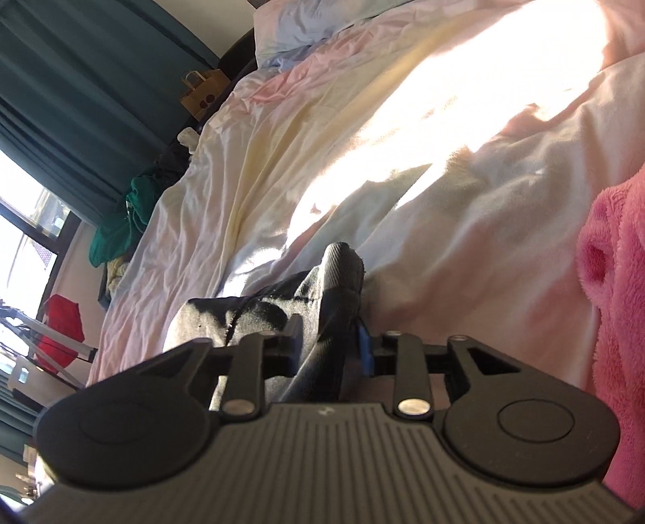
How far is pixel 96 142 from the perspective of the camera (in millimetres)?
1202

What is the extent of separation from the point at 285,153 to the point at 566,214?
1.127ft

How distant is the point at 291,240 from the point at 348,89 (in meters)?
0.23

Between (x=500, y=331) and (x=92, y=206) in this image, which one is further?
(x=92, y=206)

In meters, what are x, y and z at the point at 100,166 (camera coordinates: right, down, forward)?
(-1.233, -0.457, 1.245)

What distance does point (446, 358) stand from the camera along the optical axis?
3.37 inches

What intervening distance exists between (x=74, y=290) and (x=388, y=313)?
187.4cm

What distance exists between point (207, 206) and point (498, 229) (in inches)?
17.36

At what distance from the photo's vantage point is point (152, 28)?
1.24m

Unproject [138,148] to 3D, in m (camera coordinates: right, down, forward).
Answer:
(-1.070, -0.571, 1.382)

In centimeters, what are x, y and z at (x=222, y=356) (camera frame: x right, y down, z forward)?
(-3.3, 3.3, 8.5)

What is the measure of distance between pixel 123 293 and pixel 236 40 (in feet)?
5.24

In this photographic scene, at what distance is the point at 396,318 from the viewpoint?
0.539ft

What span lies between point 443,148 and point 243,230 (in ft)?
0.84

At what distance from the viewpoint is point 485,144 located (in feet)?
0.60

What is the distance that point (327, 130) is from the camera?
0.33m

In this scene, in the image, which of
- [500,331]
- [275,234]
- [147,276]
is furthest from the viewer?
[147,276]

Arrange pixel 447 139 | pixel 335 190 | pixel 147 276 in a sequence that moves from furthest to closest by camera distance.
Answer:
1. pixel 147 276
2. pixel 335 190
3. pixel 447 139

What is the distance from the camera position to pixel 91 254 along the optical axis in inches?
47.01

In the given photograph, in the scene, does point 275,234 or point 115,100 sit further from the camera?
point 115,100

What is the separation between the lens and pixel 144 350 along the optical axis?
39.0cm

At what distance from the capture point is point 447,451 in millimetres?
43
